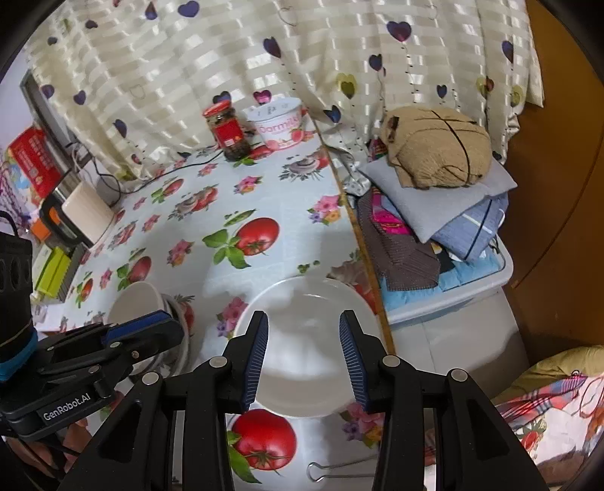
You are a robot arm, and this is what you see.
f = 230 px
### What is the distance between the surface at (218, 369) and the white plate at (306, 340), measured point to point?
Roughly 11.6 centimeters.

### quick q: the surface at (255, 228) under 25 centimeters from the cam? Yes or no?
no

### Okay, the surface at (357, 145) versus the white plate at (306, 340): which one's closer to the camera?
I'd say the white plate at (306, 340).

### I need to know: is the surface at (495, 277) nearer the camera than the surface at (294, 293) is? Yes or no?
no

### farther from camera: the surface at (218, 369) than the surface at (242, 337)? Yes or no?
no

### From the camera, how far is the surface at (342, 272)?
Its depth is about 24.8 centimeters.

